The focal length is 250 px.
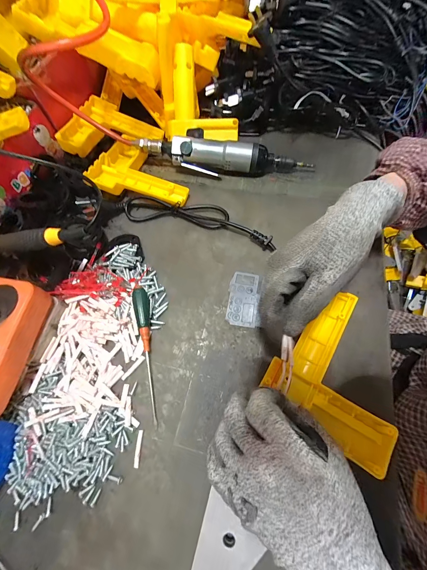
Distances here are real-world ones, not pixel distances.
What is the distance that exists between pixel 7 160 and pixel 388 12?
59.0 centimetres

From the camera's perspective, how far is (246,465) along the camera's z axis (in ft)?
0.566

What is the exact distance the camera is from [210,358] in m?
0.278

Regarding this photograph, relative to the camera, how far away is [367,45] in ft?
1.211

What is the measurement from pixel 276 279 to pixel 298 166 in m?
0.252

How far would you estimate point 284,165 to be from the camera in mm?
377

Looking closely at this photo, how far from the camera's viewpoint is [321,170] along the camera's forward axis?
1.386 feet

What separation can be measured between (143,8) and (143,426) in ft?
1.860

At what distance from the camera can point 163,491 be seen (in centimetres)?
22.7

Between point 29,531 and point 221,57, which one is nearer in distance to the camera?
point 29,531

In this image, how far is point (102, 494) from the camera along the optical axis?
0.230m

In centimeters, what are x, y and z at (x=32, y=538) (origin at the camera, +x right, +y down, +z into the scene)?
(-15.7, 21.9, 21.8)

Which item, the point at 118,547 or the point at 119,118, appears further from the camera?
the point at 119,118

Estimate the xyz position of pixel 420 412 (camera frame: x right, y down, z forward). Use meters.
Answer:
(0.204, 0.125, 0.247)

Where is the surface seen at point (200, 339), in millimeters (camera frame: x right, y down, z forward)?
(-15, 62, 288)

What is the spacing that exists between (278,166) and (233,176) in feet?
0.231

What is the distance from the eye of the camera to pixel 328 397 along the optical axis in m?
0.246

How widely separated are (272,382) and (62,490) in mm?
218

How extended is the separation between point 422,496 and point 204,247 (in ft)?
1.167

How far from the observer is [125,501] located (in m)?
0.226

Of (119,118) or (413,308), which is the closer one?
(119,118)

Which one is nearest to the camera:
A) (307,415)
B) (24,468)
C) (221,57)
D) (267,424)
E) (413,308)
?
(267,424)

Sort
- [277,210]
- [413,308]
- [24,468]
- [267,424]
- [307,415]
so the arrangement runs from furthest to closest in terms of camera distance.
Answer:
[413,308] > [277,210] > [24,468] > [307,415] > [267,424]
